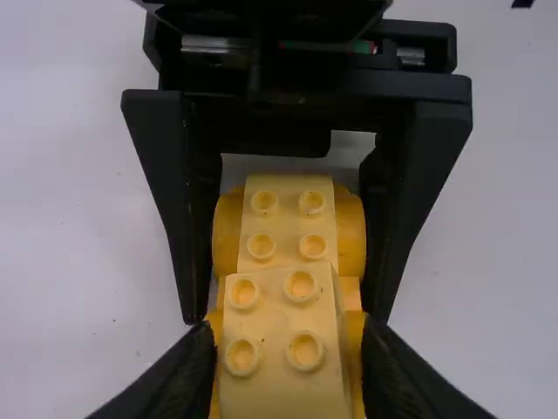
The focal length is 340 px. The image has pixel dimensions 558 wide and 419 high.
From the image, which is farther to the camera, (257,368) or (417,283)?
(417,283)

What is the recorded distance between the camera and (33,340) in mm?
134

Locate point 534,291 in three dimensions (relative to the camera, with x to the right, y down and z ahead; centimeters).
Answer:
(10.5, 3.3, 14.3)

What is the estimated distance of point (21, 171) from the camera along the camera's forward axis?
177 millimetres

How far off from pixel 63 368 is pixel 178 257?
0.216 feet

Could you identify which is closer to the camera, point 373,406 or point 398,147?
point 373,406

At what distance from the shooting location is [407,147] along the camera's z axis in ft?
0.34

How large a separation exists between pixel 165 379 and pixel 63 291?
0.359ft

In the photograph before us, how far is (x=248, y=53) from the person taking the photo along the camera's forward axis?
0.10m

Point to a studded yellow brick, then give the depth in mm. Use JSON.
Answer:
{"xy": [288, 350], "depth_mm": 82}

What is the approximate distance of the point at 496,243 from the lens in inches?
6.09

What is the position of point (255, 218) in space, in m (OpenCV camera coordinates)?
(-0.010, 0.002, 0.116)

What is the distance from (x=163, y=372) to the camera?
65mm

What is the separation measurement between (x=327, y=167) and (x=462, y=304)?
8.8cm

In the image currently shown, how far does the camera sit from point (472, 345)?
13.2 cm

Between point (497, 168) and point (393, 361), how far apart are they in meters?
0.15

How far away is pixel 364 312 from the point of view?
11.6 centimetres
